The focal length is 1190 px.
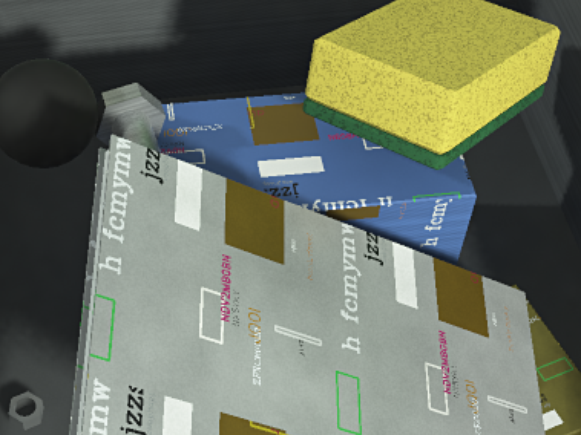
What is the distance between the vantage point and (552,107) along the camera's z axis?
57.8 cm

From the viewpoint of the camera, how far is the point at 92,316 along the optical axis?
35.9cm

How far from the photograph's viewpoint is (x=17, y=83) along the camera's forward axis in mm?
442

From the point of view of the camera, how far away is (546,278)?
0.555 metres

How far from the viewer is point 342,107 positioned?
458mm

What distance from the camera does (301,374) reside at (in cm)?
39.5
